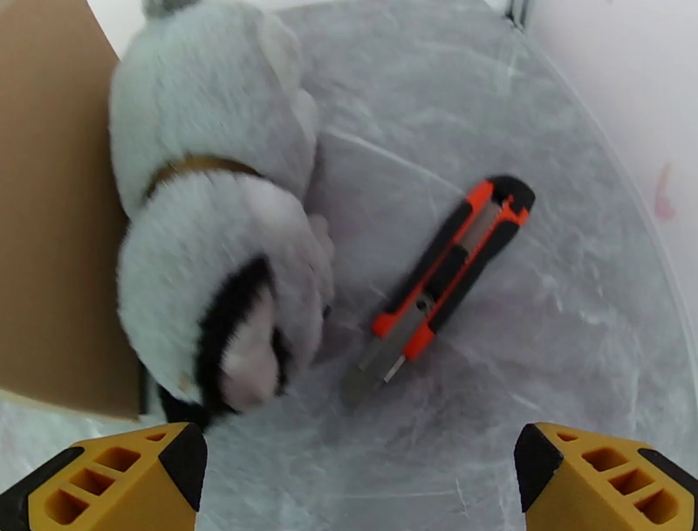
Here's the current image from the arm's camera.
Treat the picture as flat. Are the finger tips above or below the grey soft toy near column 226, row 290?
below
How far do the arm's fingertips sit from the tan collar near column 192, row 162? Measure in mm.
approximately 130mm
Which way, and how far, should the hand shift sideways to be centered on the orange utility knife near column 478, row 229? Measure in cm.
right 7.1cm
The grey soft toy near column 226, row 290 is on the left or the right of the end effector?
left
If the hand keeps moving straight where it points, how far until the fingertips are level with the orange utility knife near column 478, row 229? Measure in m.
approximately 0.144m
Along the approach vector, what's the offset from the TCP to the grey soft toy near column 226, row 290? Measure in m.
approximately 0.047m
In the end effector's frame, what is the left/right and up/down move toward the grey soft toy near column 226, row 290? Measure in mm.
left 48mm, then up 21mm
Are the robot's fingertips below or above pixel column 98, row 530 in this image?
above
